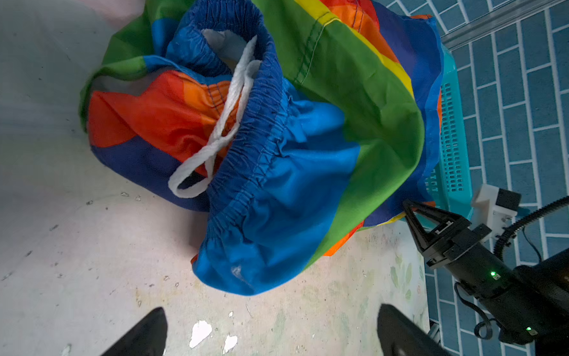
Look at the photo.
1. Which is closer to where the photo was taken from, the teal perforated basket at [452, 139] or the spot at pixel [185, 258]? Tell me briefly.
It looks like the spot at pixel [185, 258] is nearer.
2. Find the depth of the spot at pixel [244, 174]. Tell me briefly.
The spot at pixel [244, 174] sits about 12.7 cm away.
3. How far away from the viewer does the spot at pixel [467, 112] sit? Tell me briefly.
That's 61.8 cm.
